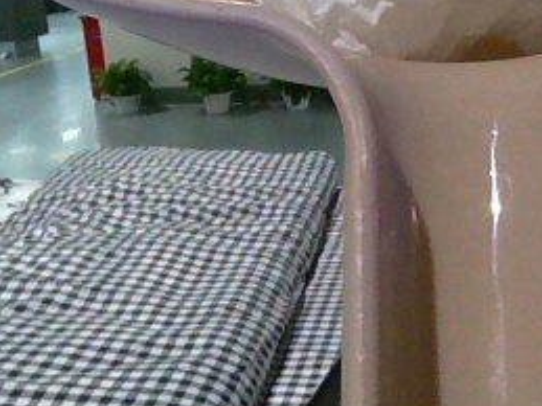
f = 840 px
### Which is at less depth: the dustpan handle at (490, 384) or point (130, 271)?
the dustpan handle at (490, 384)

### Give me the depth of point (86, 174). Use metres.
about 1.566 metres

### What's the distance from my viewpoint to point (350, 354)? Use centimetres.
about 7.8 centimetres

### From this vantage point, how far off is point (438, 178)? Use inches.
about 3.6 inches

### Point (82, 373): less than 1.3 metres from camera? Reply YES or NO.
YES

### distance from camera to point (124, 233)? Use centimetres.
about 123.3 centimetres

